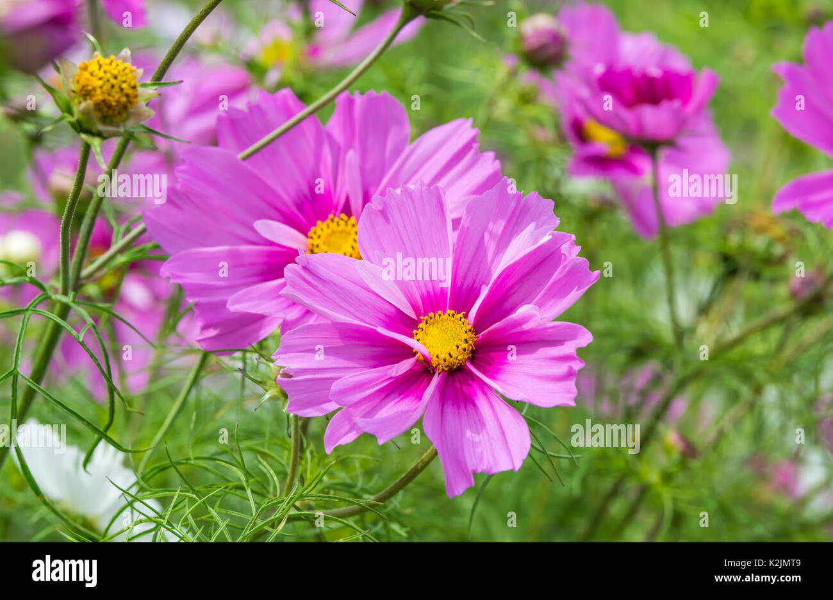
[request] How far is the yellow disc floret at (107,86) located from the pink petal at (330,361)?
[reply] About 7.9cm.
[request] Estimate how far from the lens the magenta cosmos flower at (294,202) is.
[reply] About 31.7cm.
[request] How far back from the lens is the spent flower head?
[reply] About 26.6cm.
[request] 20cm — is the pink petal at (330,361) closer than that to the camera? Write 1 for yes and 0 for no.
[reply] 0
